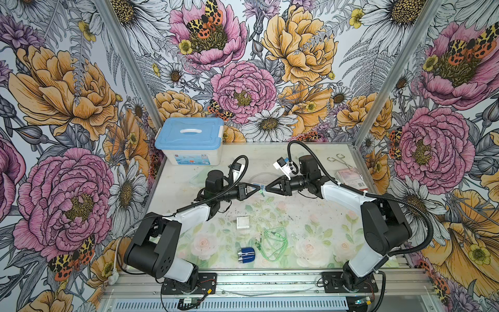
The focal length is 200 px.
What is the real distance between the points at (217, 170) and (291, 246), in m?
0.461
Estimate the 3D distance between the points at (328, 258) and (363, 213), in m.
0.425
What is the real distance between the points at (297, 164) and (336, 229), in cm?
39.6
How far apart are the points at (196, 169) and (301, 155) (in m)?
0.624
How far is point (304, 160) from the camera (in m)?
0.741
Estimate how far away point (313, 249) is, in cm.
83.8
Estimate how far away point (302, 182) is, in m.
0.766
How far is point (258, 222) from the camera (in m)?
0.923
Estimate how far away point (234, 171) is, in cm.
78.2
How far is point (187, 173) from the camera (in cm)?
109.9
